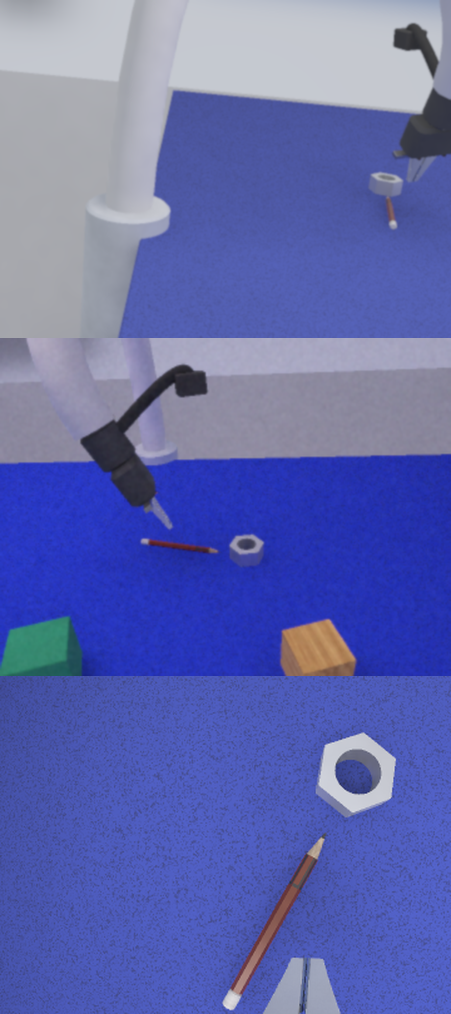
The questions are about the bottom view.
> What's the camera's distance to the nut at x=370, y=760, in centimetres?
18.2 cm
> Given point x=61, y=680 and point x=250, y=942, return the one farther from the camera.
point x=61, y=680
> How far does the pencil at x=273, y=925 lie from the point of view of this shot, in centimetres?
19.1 cm
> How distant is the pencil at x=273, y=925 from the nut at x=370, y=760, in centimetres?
10.4 cm
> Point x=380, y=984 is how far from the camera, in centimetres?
18.6 cm
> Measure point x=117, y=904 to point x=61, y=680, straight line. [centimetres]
16.2 cm
